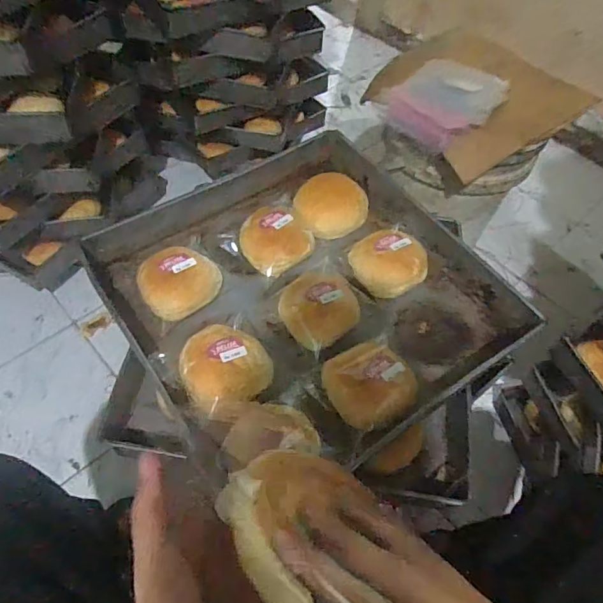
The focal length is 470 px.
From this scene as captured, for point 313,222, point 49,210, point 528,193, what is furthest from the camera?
point 528,193

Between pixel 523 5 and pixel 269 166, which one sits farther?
pixel 523 5

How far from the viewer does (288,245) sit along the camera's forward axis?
59.6 cm

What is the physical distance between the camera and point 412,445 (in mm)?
532

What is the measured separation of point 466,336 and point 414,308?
0.242 ft

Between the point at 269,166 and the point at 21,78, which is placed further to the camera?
the point at 21,78

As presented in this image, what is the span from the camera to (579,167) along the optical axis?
137.1 cm

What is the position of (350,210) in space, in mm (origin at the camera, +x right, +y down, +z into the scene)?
(68, -126, 650)

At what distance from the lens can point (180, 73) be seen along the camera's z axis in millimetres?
1035

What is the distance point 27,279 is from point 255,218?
619 mm

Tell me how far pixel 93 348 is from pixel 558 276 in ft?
3.601

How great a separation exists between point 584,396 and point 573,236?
692 mm

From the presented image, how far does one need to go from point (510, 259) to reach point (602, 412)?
54.4 centimetres

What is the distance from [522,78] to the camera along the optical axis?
887 mm

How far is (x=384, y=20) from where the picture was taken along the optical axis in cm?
162.2

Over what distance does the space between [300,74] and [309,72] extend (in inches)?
0.99

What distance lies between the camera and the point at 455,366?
0.552m

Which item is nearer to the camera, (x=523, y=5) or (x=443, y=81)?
(x=443, y=81)

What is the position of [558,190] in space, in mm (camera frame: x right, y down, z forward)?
(743, -322, 1354)

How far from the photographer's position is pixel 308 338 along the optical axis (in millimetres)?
545

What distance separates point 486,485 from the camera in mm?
929

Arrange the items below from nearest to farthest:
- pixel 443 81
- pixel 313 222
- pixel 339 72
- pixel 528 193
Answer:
pixel 313 222 < pixel 443 81 < pixel 528 193 < pixel 339 72

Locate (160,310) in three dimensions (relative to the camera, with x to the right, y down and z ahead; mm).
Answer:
(-166, 11, 548)
